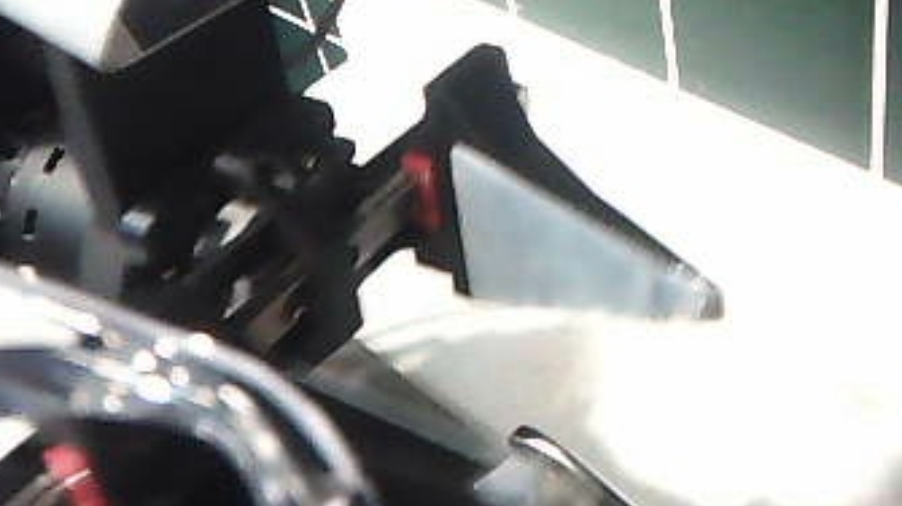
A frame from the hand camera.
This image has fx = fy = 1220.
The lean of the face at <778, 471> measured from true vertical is 90°.
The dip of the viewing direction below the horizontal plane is 45°.
